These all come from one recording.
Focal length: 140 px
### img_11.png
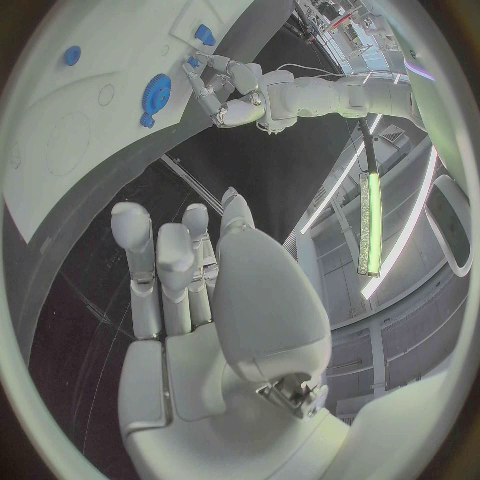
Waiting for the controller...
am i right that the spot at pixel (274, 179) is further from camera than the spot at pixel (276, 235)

No

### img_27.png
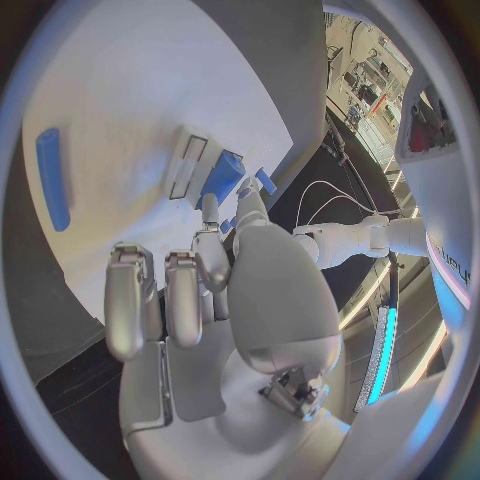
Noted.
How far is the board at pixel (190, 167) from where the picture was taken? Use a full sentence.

From the viewpoint of this photo, the board at pixel (190, 167) is 0.108m away.

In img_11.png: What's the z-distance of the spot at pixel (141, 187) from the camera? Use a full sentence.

The camera sees the spot at pixel (141, 187) at a depth of 0.757m.

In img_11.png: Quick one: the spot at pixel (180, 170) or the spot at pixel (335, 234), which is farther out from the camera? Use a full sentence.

Of the spot at pixel (335, 234) and the spot at pixel (180, 170), the one sitting further away is the spot at pixel (335, 234).

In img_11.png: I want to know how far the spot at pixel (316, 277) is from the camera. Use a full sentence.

The camera depth at the spot at pixel (316, 277) is 2.121m.

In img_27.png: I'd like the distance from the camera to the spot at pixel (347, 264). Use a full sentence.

The photo places the spot at pixel (347, 264) at a depth of 0.786m.

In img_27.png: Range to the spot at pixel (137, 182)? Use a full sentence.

The camera sees the spot at pixel (137, 182) at a depth of 0.088m.

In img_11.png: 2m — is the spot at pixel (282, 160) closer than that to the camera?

Yes

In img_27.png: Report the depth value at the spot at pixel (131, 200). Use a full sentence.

The estimated depth of the spot at pixel (131, 200) from the camera is 0.094m.

